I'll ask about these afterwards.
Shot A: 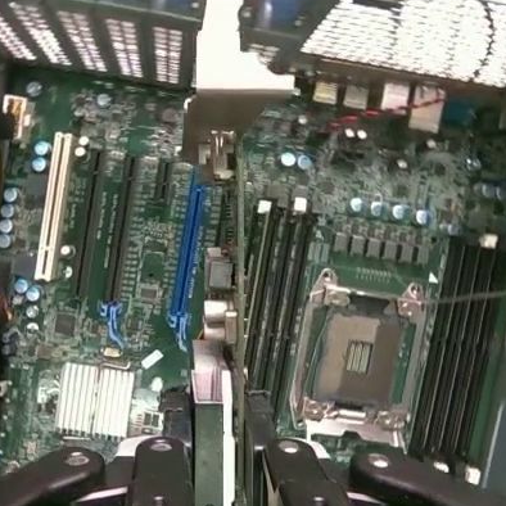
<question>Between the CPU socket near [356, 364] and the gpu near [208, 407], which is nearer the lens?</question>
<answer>gpu</answer>
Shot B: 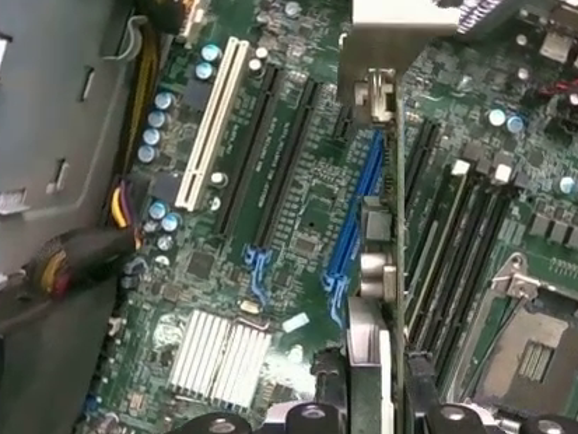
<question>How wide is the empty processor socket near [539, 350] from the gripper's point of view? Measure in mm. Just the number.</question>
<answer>46</answer>
